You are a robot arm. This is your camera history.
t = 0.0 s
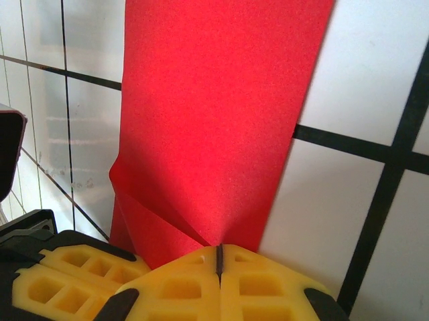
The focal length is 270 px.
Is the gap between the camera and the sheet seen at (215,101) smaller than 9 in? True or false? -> True
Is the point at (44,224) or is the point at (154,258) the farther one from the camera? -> The point at (44,224)
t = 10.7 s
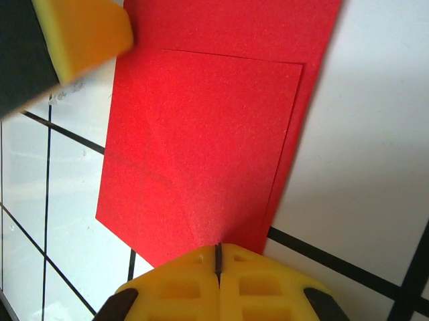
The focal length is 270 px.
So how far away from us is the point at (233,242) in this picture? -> 3.6 in
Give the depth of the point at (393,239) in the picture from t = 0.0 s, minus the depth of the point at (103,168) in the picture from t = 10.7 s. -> -3.1 in
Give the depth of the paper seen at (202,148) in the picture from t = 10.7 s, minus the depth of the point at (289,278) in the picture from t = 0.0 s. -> 1.2 in
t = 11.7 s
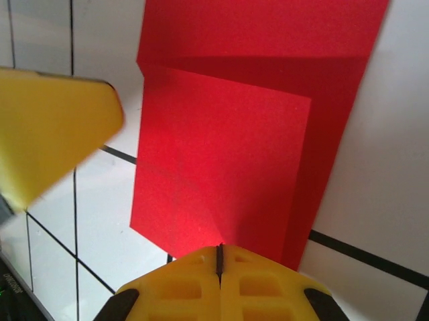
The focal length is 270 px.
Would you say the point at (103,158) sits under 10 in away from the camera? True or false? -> True
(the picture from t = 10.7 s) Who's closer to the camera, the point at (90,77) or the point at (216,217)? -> The point at (216,217)
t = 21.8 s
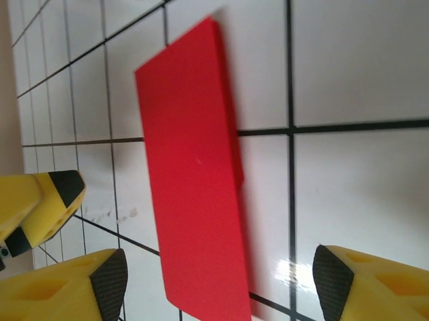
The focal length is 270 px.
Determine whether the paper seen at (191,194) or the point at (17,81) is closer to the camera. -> The paper seen at (191,194)
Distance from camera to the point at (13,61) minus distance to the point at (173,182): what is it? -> 13.7 in
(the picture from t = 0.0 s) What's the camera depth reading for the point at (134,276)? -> 4.7 in
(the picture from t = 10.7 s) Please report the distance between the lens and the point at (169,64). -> 4.1 in
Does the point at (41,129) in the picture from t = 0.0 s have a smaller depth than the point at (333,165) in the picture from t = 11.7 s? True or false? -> False
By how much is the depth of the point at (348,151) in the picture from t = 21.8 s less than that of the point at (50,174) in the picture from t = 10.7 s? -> 2.4 in
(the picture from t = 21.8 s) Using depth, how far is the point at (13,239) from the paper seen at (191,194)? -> 5.3 in
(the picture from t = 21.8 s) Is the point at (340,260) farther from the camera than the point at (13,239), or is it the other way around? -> The point at (13,239)
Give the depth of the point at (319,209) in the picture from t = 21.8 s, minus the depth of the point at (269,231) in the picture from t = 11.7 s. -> 1.1 in
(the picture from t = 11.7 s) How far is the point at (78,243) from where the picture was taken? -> 8.0 in
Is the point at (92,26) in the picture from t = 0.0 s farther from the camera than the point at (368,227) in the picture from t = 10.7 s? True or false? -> True
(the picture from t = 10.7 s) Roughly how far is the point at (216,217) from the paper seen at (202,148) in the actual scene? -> 1.0 in
